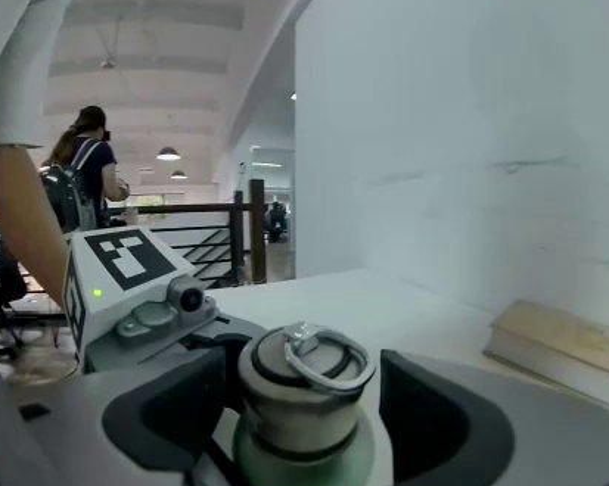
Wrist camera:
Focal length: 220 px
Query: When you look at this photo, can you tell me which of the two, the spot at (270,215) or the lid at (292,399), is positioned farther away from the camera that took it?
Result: the spot at (270,215)
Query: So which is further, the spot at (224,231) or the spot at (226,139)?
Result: the spot at (226,139)
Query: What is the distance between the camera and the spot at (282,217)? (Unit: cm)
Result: 543 centimetres
